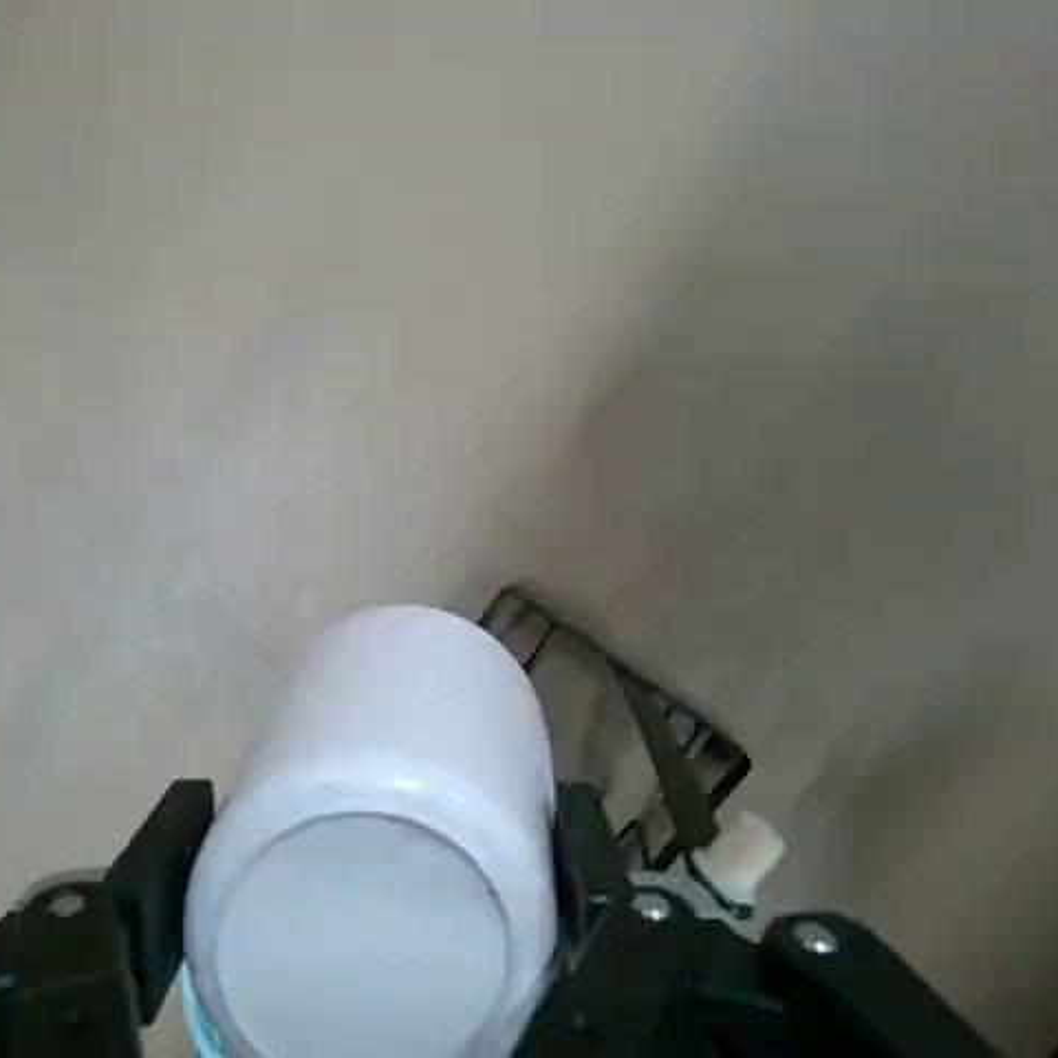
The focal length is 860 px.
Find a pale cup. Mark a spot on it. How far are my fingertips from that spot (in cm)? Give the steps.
Where the fingertips would meet: at (388, 818), depth ≈ 15.6 cm
Pale cup: at (373, 849), depth ≈ 12.4 cm
Forward = object depth - fingertip depth = 12.4 - 15.6 = -3.2 cm
Right of the fingertips ≈ 0.0 cm
Down from the fingertips ≈ -0.6 cm
Straight-line distance = sqrt(forward^2 + right^2 + down^2) = sqrt((-3.2)^2 + 0.0^2 + (-0.6)^2) = 3.3 cm
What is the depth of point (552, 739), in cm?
38.6
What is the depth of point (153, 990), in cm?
11.6
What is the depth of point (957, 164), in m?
0.347
